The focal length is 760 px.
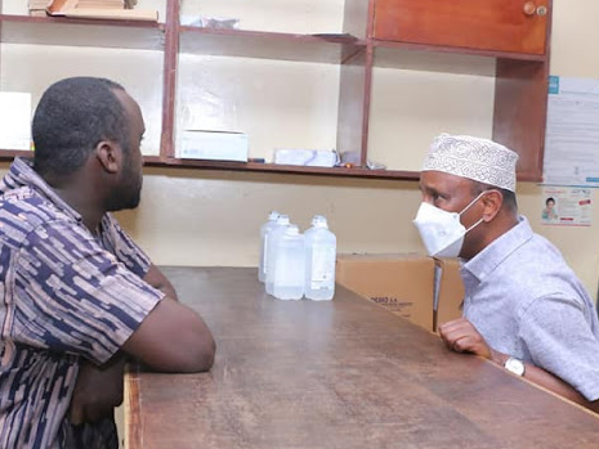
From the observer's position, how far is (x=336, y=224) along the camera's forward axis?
3.14 metres

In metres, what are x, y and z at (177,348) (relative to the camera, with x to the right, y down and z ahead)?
(-0.21, 0.21, 1.31)

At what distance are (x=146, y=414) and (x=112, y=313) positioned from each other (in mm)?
184

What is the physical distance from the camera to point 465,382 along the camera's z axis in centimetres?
133

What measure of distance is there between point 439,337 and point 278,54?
1617mm

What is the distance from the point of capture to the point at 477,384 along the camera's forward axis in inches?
52.3

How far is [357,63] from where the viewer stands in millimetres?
2930

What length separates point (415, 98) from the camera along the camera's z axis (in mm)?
3217

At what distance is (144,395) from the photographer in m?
1.21

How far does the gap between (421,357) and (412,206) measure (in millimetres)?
1709

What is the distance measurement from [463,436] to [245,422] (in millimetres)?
307

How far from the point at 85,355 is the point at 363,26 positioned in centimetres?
193

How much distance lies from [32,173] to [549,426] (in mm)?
954

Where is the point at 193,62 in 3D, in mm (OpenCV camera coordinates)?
(-414, -635, 3026)

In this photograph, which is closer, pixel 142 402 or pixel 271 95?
pixel 142 402

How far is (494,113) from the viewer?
3.26m

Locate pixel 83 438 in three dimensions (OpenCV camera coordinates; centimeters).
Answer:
(-39, 39, 137)

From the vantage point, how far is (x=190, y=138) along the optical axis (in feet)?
8.79

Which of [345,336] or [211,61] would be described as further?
[211,61]

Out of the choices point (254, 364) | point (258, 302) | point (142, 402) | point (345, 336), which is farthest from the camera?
point (258, 302)

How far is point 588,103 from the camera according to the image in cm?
336

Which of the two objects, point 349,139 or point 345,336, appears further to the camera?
point 349,139

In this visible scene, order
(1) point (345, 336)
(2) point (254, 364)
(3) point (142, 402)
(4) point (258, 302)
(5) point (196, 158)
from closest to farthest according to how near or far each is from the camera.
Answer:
1. (3) point (142, 402)
2. (2) point (254, 364)
3. (1) point (345, 336)
4. (4) point (258, 302)
5. (5) point (196, 158)
